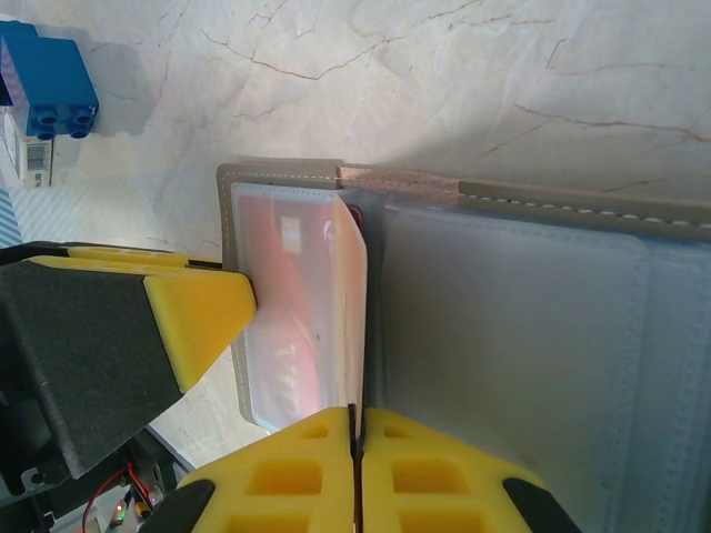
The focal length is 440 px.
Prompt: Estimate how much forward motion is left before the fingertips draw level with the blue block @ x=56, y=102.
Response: 6.5 in

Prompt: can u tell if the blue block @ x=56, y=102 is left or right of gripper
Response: left

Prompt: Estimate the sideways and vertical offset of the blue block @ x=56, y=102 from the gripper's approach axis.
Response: left: 6.0 in, then up: 2.0 in

